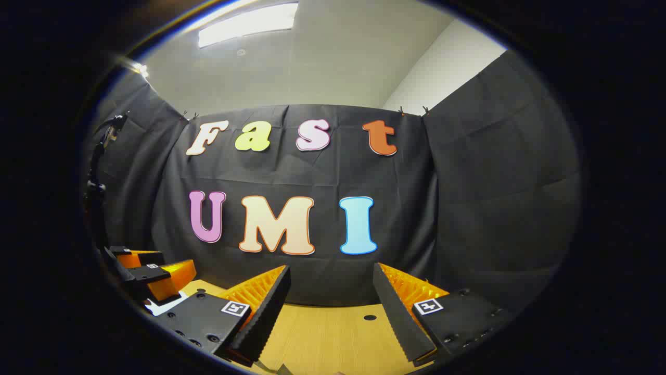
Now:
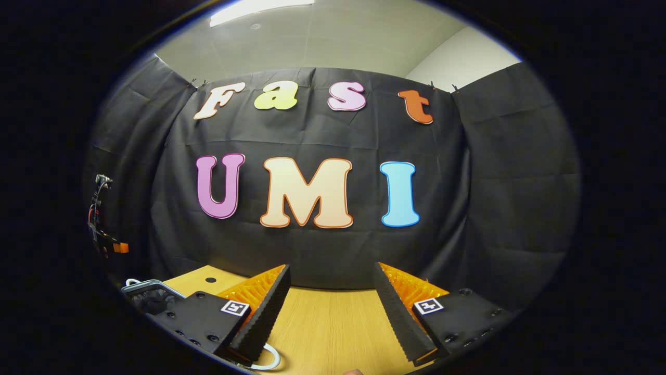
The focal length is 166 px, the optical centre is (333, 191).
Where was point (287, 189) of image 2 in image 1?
[260, 222]
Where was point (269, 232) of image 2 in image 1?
[246, 256]
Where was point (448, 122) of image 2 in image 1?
[414, 149]
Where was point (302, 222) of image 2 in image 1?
[271, 249]
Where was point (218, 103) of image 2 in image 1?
[206, 141]
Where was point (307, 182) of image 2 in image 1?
[275, 217]
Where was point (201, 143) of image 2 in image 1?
[193, 177]
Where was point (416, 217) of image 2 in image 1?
[373, 246]
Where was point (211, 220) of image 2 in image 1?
[202, 243]
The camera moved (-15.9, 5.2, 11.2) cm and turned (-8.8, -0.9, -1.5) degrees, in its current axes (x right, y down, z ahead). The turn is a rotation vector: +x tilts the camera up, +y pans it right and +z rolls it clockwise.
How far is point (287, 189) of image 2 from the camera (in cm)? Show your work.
In image 1: (260, 222)
Lens distortion: too large to triangulate
Estimated depth ≈ 63.3 cm
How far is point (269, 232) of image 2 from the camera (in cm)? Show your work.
In image 1: (246, 256)
Lens distortion: too large to triangulate
Estimated depth ≈ 61.6 cm
